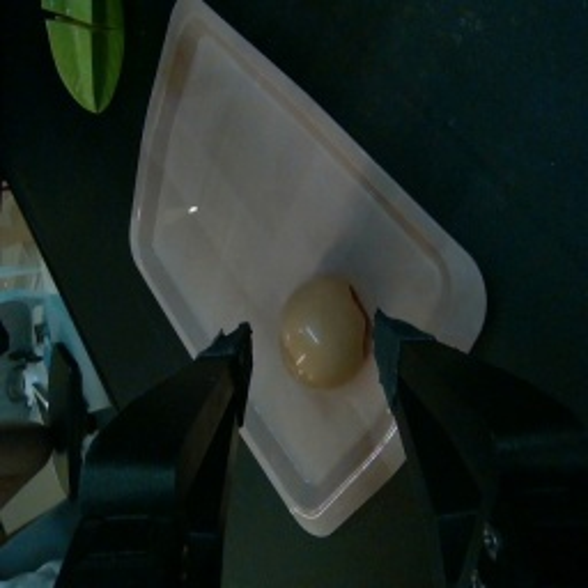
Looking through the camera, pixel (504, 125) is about 5in away.
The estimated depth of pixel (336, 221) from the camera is 7in.
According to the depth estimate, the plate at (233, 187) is 8in from the camera.
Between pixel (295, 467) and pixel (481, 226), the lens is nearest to pixel (481, 226).
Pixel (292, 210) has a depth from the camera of 7in.
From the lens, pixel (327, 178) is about 7in away.
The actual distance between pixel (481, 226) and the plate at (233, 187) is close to 5in.
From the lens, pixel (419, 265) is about 6in away.
